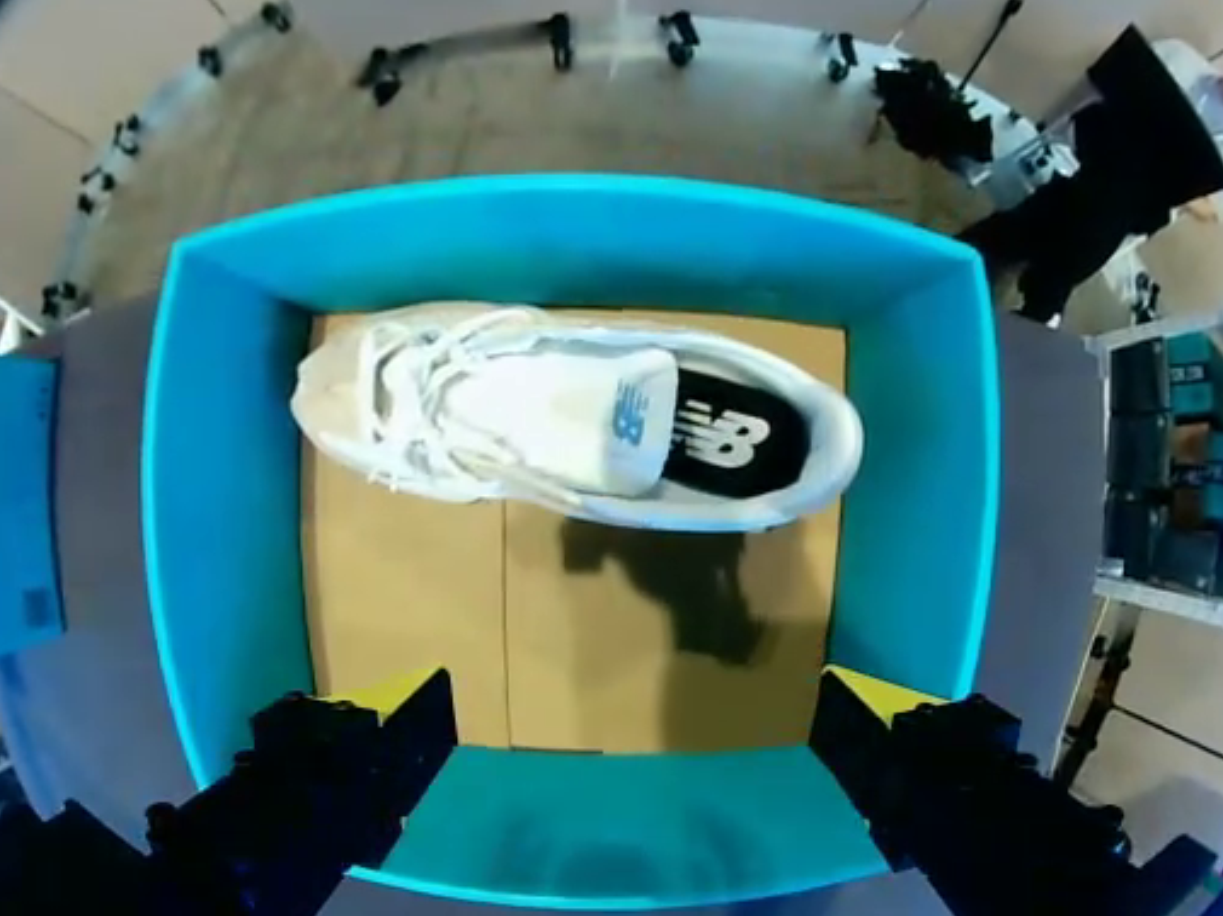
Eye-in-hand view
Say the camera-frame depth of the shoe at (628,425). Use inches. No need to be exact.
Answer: 8in
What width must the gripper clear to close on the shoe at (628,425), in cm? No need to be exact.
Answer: 8cm
